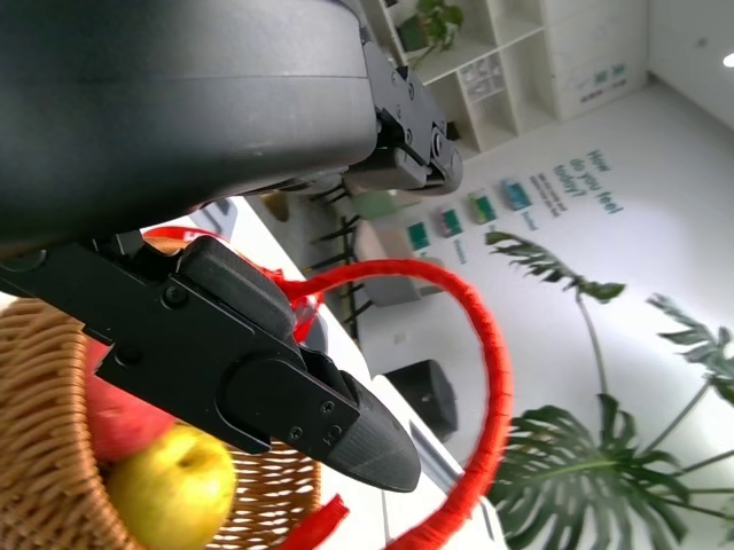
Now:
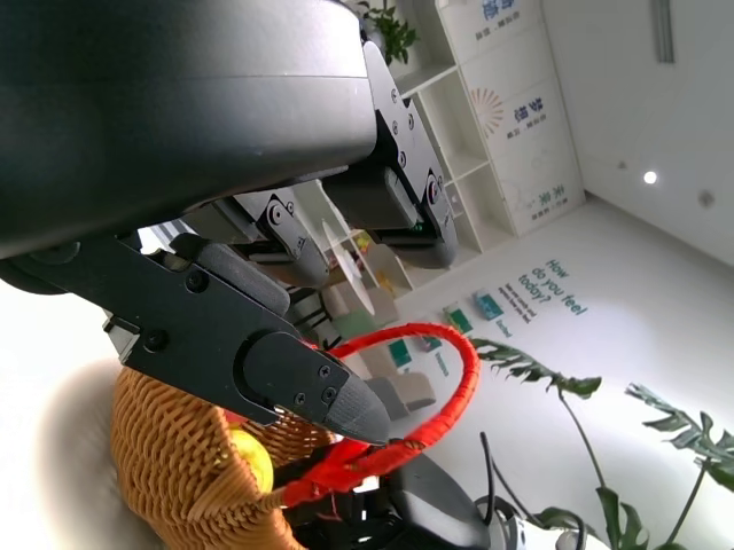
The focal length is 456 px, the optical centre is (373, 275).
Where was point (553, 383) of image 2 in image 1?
[572, 284]
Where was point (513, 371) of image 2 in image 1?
[533, 269]
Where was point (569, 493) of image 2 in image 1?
[568, 392]
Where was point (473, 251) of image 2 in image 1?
[508, 133]
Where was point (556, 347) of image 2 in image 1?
[582, 246]
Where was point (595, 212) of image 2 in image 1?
[655, 99]
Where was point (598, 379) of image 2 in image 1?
[621, 286]
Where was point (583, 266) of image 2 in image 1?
[627, 161]
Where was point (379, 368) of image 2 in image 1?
[395, 250]
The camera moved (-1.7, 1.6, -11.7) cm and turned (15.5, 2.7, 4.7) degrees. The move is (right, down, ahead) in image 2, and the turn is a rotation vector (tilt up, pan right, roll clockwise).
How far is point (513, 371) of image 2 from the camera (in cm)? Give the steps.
In image 1: (533, 269)
Lens distortion: small
Without the rotation = (533, 269) rotated by (-15.5, -2.7, -4.7) degrees = (518, 381)
Disparity in y = 381 − 371 = 10 px
Pixels from centre = 381 − 275 = 106 px
Depth = (focal length × move down − pixels from centre × move ahead) ÷ disparity = (456 × 1.6 − 106 × (-11.7)) ÷ 10 = (729.6 − (-1240.2)) ÷ 10 = 1969.8 ÷ 10 = 197.0 cm
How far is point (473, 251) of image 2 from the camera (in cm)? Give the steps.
In image 1: (508, 133)
Lens distortion: small
Without the rotation = (508, 133) rotated by (-15.5, -2.7, -4.7) degrees = (473, 253)
Disparity in y = 253 − 251 = 2 px, too small to triangulate
Estimated depth ≈ 429.1 cm
